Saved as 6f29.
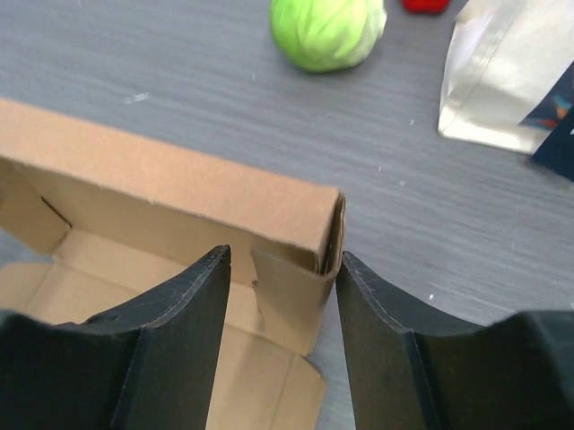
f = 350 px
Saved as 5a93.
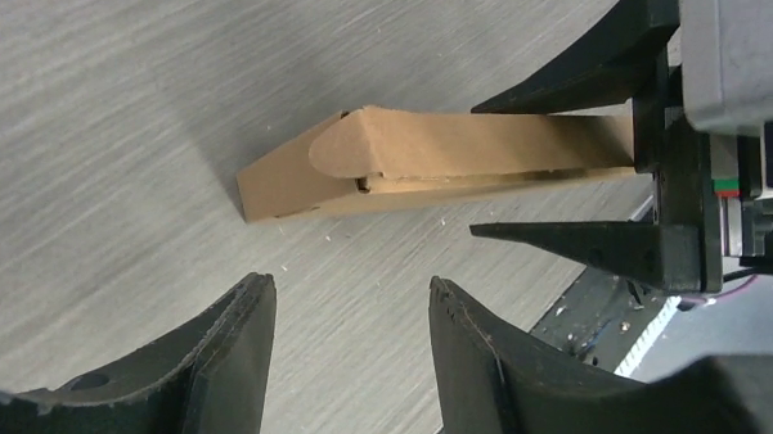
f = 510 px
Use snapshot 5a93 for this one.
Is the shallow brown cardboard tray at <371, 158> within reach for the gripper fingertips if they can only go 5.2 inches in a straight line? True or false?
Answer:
true
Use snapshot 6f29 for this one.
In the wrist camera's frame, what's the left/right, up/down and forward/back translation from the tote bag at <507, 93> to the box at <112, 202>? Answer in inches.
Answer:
left 10.0 inches, down 3.1 inches and back 1.9 inches
